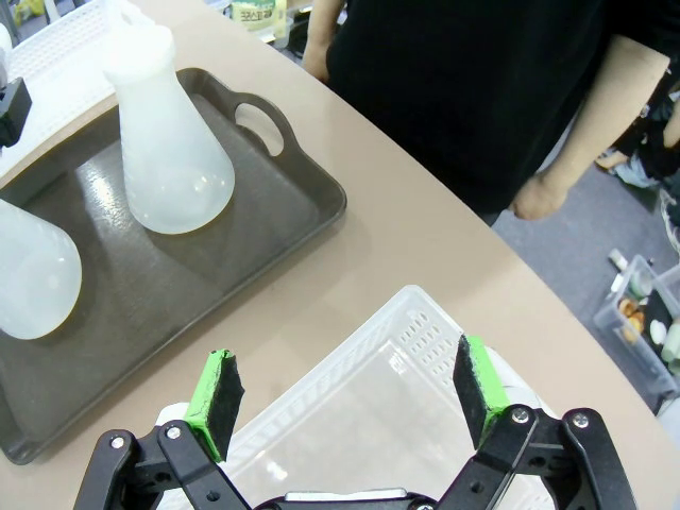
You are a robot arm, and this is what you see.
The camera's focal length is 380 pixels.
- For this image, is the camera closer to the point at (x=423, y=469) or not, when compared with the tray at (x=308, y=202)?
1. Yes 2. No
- 1. Yes
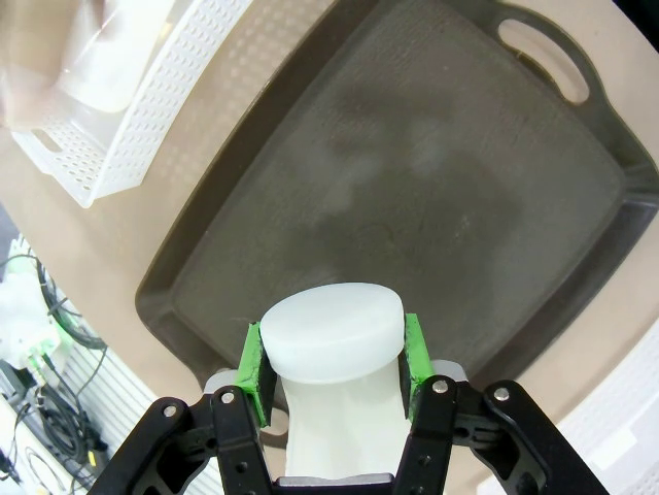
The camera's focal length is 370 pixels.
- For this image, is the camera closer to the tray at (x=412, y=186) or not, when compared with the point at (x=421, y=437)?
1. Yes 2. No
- 2. No
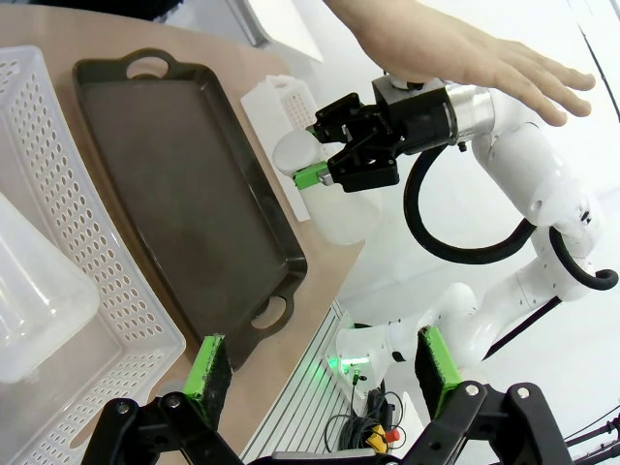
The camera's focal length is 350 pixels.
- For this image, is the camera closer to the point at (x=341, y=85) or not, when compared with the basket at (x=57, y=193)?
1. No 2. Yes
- 1. No
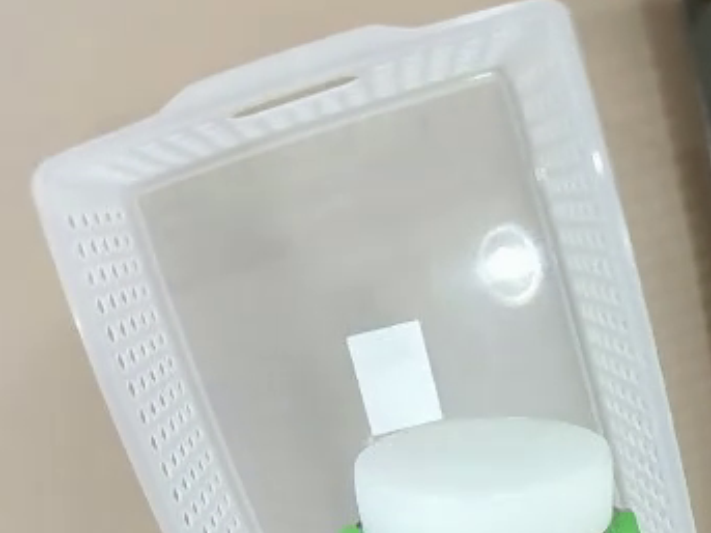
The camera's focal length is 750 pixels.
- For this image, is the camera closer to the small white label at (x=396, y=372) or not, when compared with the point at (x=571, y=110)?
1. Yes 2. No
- 2. No
